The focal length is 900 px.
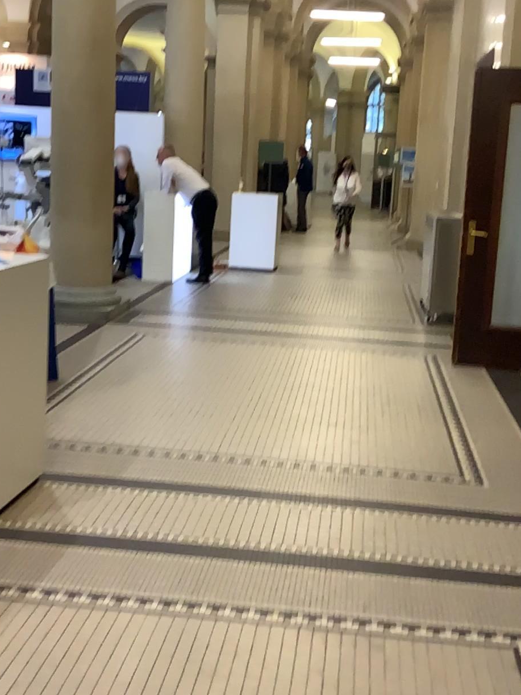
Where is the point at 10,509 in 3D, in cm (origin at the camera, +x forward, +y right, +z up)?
(372, -101, -65)

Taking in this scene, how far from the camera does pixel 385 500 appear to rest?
155 inches

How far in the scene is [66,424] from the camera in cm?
481

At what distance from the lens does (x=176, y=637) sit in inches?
111

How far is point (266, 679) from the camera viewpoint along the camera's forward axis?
2623 mm

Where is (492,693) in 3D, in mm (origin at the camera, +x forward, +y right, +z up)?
(2605, 652, -968)

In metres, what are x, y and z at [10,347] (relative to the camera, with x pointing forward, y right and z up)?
(3.69, -1.01, 0.00)

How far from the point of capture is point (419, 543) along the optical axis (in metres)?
3.55

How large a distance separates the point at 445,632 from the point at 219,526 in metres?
1.06

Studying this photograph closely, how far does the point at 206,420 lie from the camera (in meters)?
5.04

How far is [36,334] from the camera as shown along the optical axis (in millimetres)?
3908

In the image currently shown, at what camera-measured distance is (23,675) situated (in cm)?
260

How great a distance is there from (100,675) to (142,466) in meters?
1.68

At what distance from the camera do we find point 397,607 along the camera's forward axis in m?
3.07
